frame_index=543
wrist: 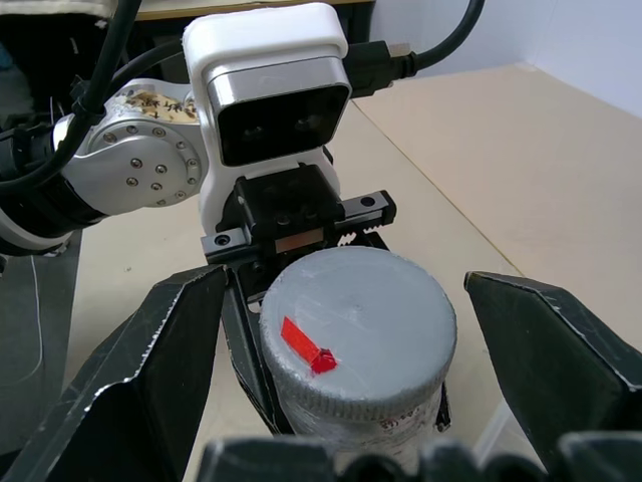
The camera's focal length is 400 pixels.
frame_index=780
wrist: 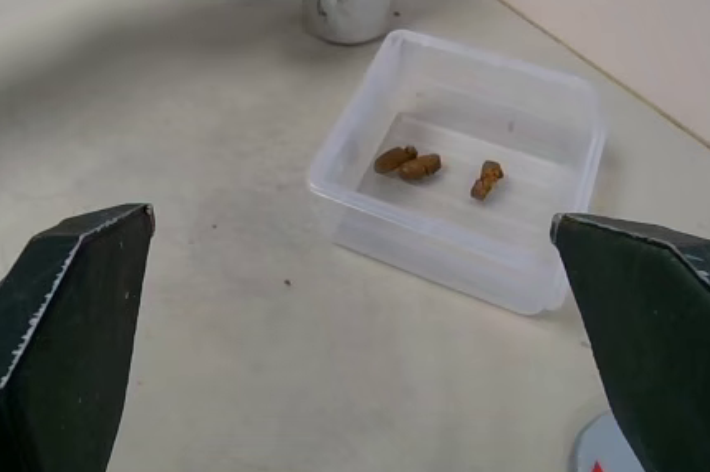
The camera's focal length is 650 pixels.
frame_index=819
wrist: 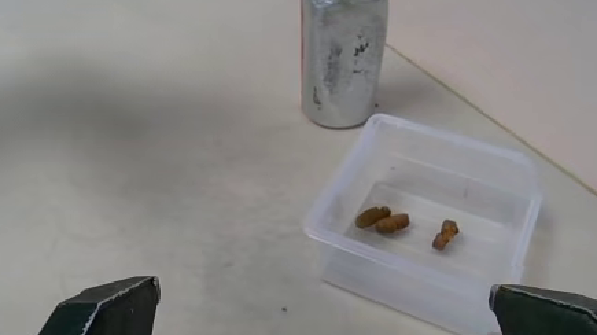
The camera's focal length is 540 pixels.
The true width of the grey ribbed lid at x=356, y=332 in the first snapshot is 0.046 metres.
